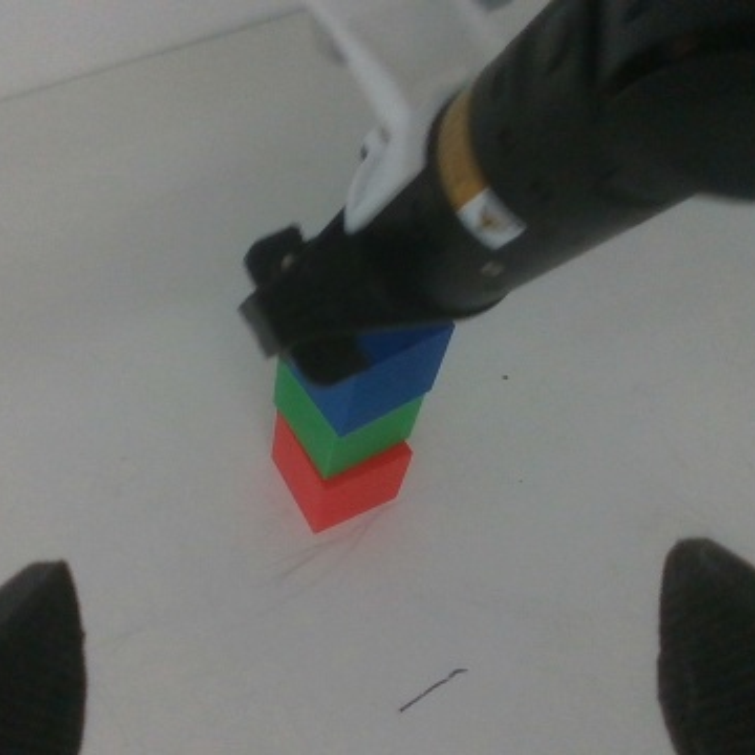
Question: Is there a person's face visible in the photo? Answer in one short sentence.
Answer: No, there is no face in view.

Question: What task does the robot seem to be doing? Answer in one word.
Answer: Stacking

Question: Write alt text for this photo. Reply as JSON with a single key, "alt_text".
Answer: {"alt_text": "A black robot arm reaches over a stack of blue, green and red blocks on a pale surface."}

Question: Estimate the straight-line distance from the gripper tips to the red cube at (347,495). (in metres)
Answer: 0.363

